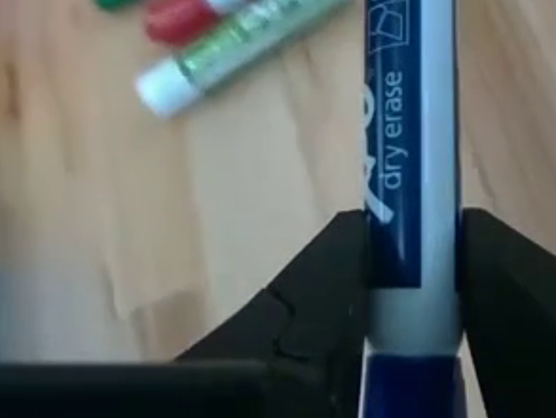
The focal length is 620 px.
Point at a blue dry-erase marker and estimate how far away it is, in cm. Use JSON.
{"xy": [407, 90], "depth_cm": 10.4}
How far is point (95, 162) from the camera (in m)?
0.243
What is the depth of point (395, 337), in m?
0.095
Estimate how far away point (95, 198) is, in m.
0.237
